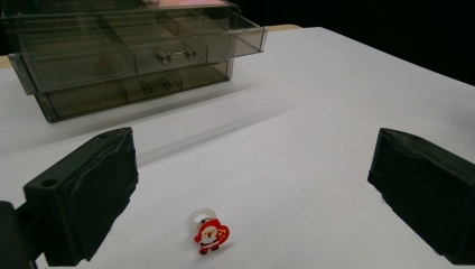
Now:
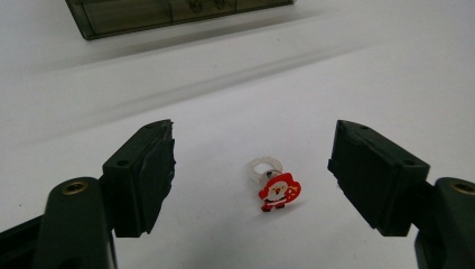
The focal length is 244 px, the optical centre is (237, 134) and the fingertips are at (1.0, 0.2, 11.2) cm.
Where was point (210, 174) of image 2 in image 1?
[156, 228]
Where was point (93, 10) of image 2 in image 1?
[58, 97]
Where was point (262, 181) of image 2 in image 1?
[198, 228]
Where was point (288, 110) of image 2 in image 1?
[223, 168]
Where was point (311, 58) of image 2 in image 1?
[244, 123]
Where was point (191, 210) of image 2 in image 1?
[139, 261]
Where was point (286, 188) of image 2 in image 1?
[216, 231]
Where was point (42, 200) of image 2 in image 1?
out of view
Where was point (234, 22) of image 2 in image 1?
[180, 99]
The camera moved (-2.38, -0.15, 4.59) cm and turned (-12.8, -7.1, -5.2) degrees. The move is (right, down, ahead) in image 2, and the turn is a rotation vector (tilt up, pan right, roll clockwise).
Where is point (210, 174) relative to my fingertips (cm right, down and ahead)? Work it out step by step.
In image 1: (156, 228)
Lens distortion: small
Without the rotation = (156, 228) rotated by (12.8, 7.1, 5.2) degrees = (187, 162)
Shift in x = 187 − 210 = -23 px
Pixels from centre = 187 − 237 = -50 px
Depth = (focal length × move right − pixels from centre × move ahead) ÷ shift = (244 × (-2.38) − (-50) × 4.59) ÷ (-23) = (-580.72 − (-229.5)) ÷ (-23) = -351.22 ÷ (-23) = 15.3 cm
Right of the camera = (x − centre x) × depth ÷ focal length = (210 − 237) × 15.3 ÷ 244 = -1.7 cm
Down from the camera = (y − centre y) × depth ÷ focal length = (174 − 134) × 15.3 ÷ 244 = 2.5 cm
From the fingertips = (right, down, depth) − fingertips = (-1.7, 2.5, 15.3) − (1.0, 0.2, 11.2) = (-2.7, 2.3, 4.1) cm
Would closing now pinch that exact spot? no
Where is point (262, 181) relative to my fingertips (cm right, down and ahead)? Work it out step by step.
In image 1: (198, 228)
Lens distortion: small
Without the rotation = (198, 228) rotated by (12.8, 7.1, 5.2) degrees = (225, 166)
Shift in x = 225 − 262 = -37 px
Pixels from centre = 225 − 237 = -12 px
Depth = (focal length × move right − pixels from centre × move ahead) ÷ shift = (244 × (-2.38) − (-12) × 4.59) ÷ (-37) = (-580.72 − (-55.08)) ÷ (-37) = -525.64 ÷ (-37) = 14.2 cm
Right of the camera = (x − centre x) × depth ÷ focal length = (262 − 237) × 14.2 ÷ 244 = 1.5 cm
Down from the camera = (y − centre y) × depth ÷ focal length = (181 − 134) × 14.2 ÷ 244 = 2.7 cm
From the fingertips = (right, down, depth) − fingertips = (1.5, 2.7, 14.2) − (1.0, 0.2, 11.2) = (0.5, 2.5, 3.0) cm
Would closing now pinch that exact spot? no
